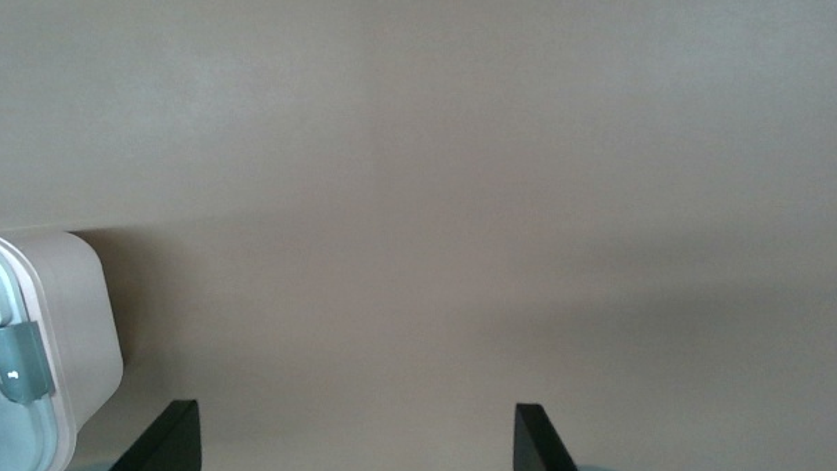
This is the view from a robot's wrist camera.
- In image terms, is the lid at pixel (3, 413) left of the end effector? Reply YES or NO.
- YES
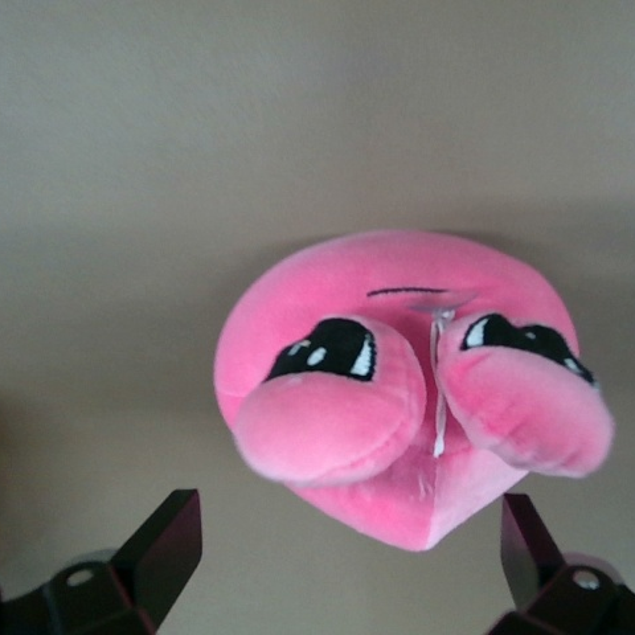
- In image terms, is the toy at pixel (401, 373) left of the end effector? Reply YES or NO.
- NO
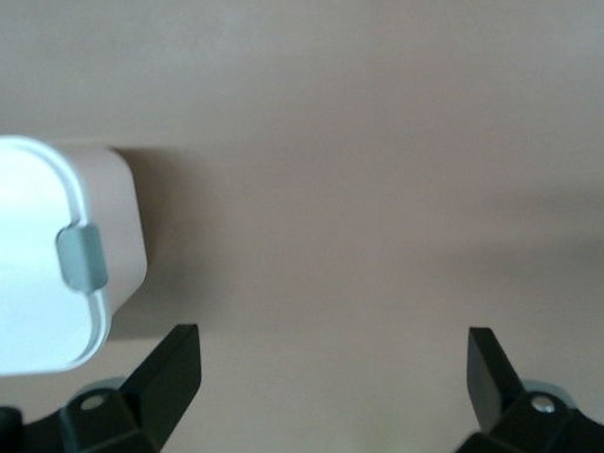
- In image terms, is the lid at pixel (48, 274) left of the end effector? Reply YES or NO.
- YES
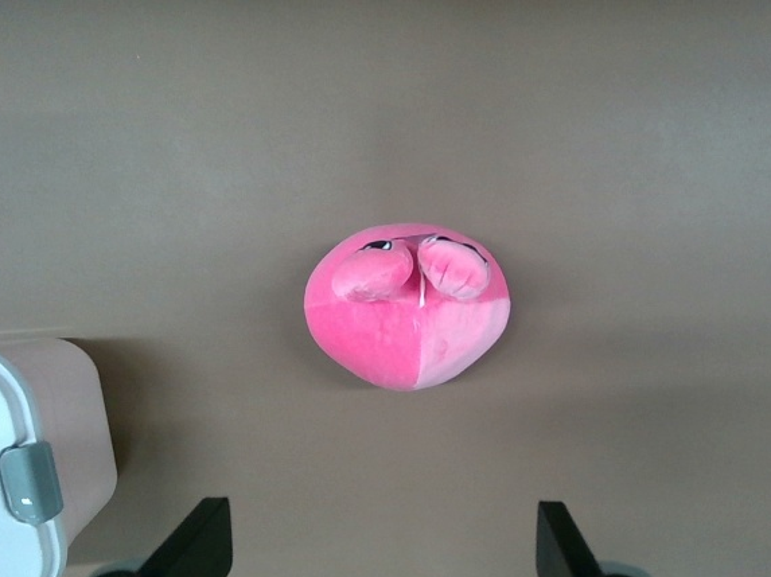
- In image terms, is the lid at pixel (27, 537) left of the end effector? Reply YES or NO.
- YES
